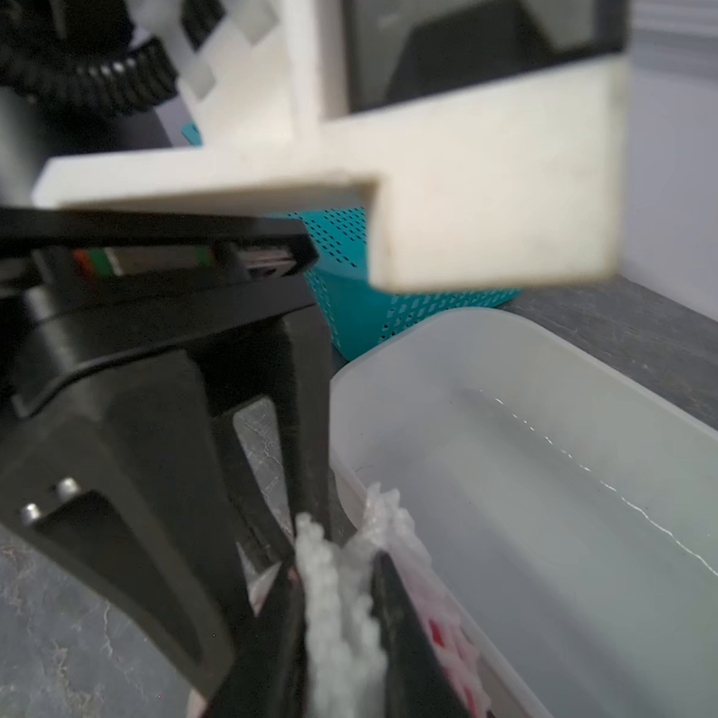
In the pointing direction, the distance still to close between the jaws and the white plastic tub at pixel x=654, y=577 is 7.6 centimeters.
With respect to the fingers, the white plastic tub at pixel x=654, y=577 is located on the right.
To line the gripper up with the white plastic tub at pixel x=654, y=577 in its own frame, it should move 16.6 centimeters right and 10.4 centimeters down.
